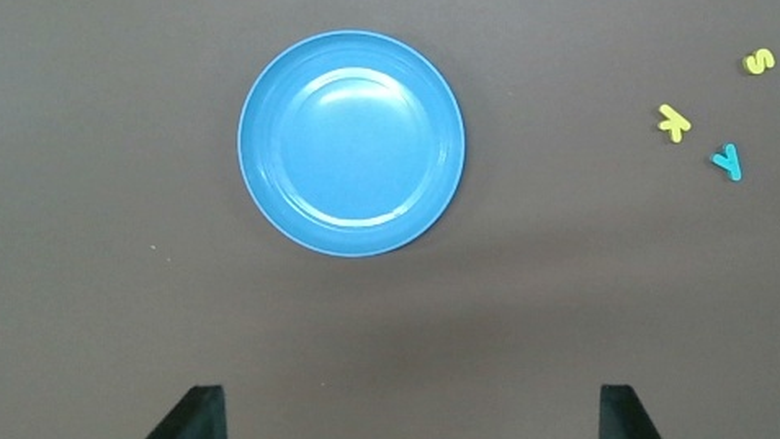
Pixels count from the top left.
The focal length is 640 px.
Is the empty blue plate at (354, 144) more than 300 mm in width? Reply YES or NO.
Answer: NO
